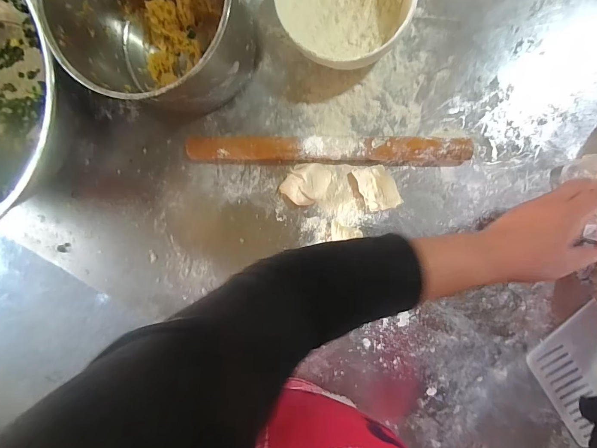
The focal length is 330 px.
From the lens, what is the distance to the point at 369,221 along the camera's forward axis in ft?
1.480

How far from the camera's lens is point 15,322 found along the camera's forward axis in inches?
60.33

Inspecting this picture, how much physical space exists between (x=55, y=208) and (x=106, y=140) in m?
0.130

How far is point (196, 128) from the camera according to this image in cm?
49.7

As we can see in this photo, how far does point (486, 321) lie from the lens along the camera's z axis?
423mm

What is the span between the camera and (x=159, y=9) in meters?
0.437

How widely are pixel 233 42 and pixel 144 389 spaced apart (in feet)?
1.189

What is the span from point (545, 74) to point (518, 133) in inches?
3.06

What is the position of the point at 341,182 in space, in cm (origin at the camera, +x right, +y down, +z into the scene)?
(6.1, -5.6, 45.1)

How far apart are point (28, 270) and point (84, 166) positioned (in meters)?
1.206

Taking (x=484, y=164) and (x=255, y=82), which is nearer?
(x=484, y=164)

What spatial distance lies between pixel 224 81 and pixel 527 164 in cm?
40.0

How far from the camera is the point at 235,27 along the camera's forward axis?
0.392 metres

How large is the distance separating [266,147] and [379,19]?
0.716 feet

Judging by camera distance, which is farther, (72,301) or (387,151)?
(72,301)

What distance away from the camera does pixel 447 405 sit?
43.7cm

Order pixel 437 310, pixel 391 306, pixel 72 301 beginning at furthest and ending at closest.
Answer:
pixel 72 301 → pixel 437 310 → pixel 391 306

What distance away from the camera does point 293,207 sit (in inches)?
18.61

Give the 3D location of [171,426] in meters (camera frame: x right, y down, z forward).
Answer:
(-0.082, 0.135, 0.234)

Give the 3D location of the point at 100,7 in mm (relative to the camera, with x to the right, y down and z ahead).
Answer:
(-249, -277, 460)

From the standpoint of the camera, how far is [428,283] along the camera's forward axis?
291 mm

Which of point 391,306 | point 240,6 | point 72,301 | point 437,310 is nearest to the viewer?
point 391,306

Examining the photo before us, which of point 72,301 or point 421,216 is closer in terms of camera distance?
point 421,216
